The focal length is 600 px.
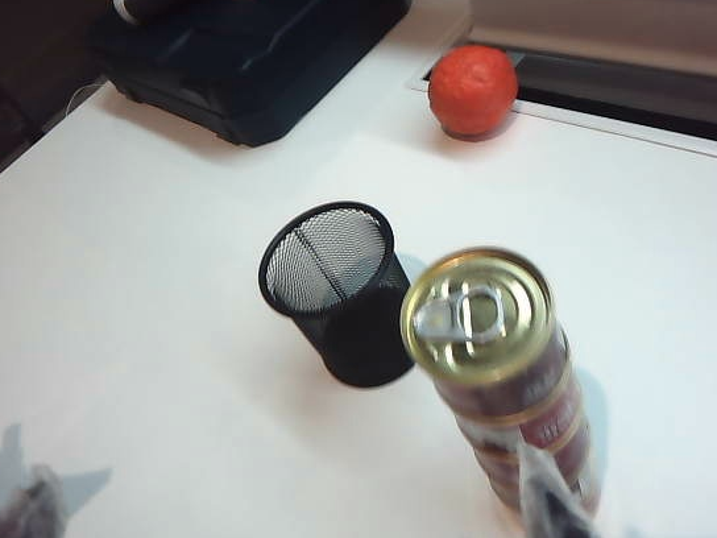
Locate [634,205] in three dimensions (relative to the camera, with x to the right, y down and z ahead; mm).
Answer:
(196, -46, 432)

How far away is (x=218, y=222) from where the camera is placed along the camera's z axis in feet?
1.963

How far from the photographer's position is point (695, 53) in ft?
1.622

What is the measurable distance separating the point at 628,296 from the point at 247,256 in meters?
0.320

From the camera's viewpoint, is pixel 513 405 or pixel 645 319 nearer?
pixel 513 405

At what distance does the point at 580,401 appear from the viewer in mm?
252

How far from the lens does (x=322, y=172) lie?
585mm

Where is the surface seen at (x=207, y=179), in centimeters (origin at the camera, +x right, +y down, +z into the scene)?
(-16.5, -9.7, 65.0)

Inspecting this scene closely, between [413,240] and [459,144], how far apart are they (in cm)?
11.1

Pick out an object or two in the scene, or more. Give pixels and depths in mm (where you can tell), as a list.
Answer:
- orange ball [473,91]: 485 mm
- black mesh cup [335,276]
- dark case [245,34]: 618 mm

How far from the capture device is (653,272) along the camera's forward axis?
39.6cm

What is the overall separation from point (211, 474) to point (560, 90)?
1.401ft

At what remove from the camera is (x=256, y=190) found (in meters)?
0.607

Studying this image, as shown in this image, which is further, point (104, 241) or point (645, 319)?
point (104, 241)

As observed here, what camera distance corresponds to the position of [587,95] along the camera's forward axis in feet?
1.696

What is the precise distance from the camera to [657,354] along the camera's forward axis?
0.364 meters

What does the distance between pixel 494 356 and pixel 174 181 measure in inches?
21.65

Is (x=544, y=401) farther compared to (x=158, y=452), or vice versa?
(x=158, y=452)
